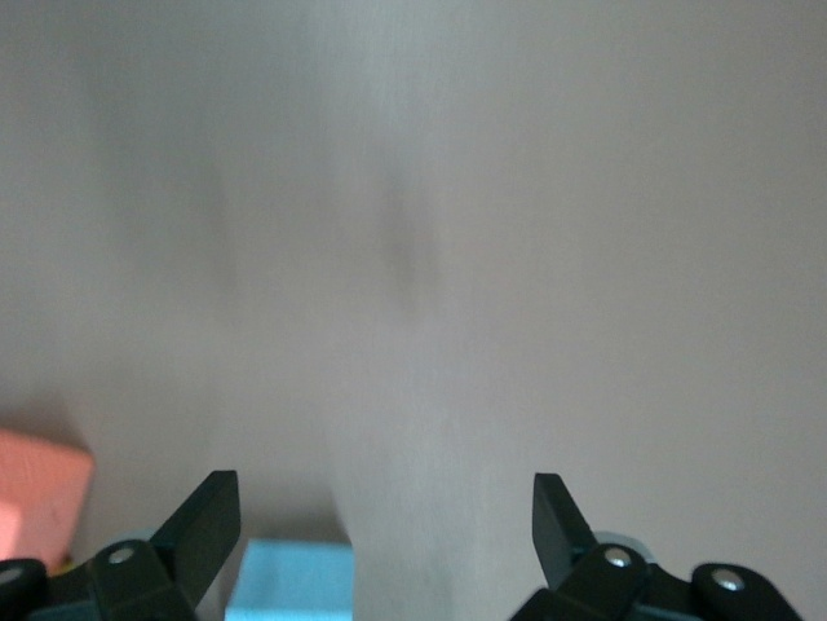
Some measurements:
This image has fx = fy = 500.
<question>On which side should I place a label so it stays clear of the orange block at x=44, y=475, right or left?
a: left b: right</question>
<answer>b: right</answer>
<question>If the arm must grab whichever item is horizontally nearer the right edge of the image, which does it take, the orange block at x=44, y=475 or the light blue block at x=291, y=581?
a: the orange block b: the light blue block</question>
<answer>b: the light blue block</answer>
